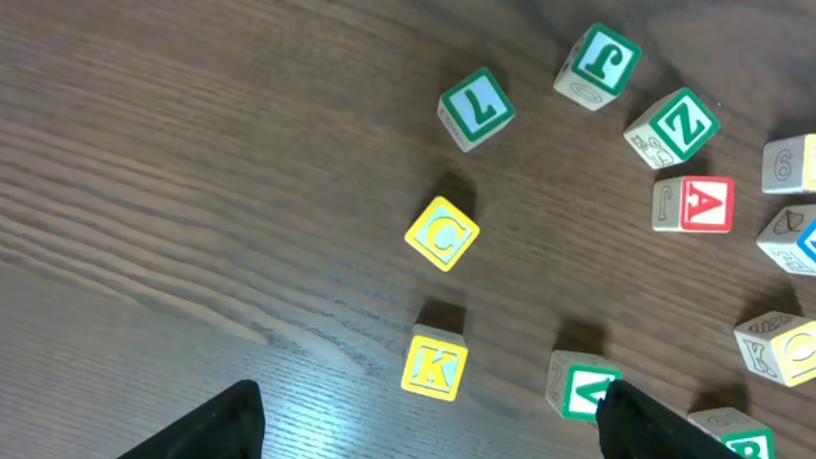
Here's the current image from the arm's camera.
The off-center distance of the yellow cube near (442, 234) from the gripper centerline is 0.8 centimeters to the right.
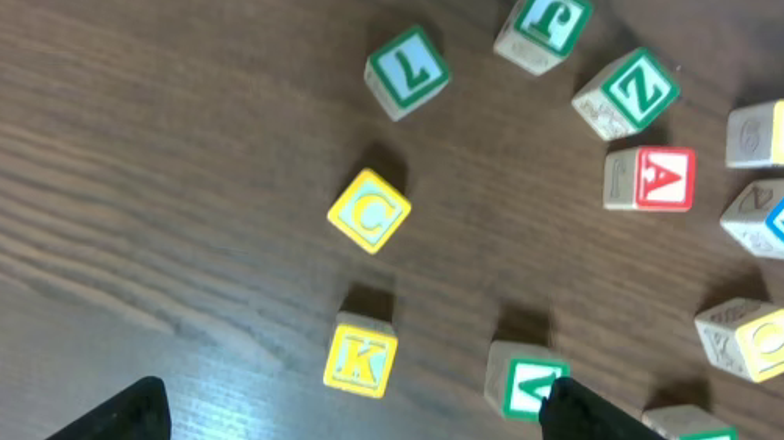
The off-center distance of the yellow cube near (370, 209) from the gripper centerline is 0.9 centimeters to the right.
